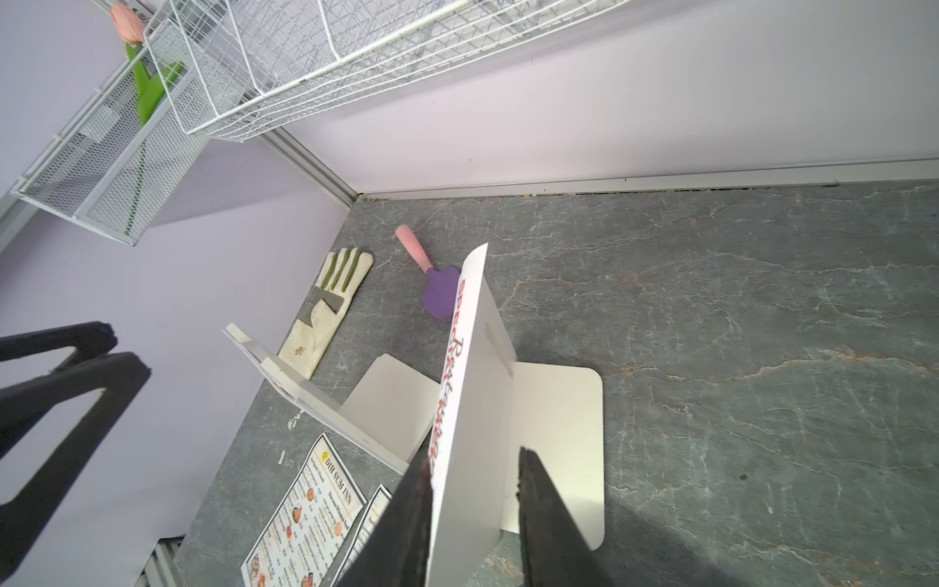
1. Which way to the white plastic menu holder at <383, 418> from the tool tip, left or right?
left
2. Along the approach vector, what's the offset from the TCP to the spatula, in centimeters? Just the number.
37.3
3. Looking at the image, is the spatula situated on the gripper's left or right?
left
4. How far must the end effector move forward until its tips are level with the white plastic menu holder at <383, 418>, in centimeters? Just the number.
25.8
